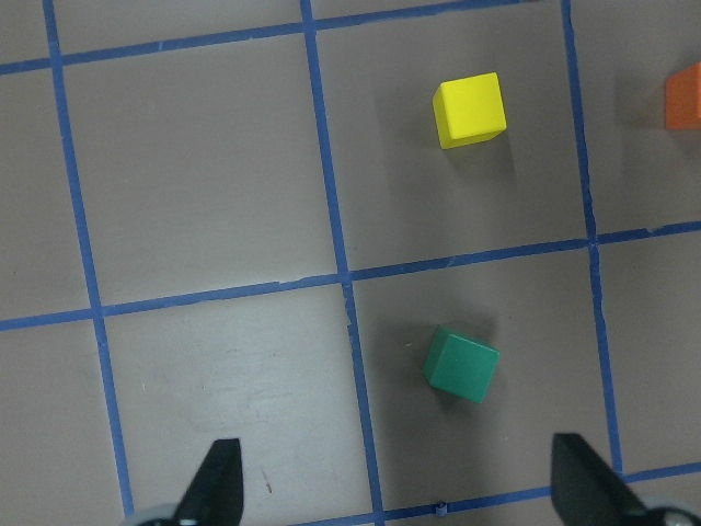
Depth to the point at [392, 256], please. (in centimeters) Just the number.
48.9

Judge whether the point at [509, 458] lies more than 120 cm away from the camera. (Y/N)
N.

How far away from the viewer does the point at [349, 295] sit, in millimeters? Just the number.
490

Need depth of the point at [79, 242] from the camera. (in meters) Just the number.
0.483

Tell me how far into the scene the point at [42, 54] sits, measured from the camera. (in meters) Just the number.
0.476

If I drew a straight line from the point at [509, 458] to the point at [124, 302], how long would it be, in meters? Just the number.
0.404

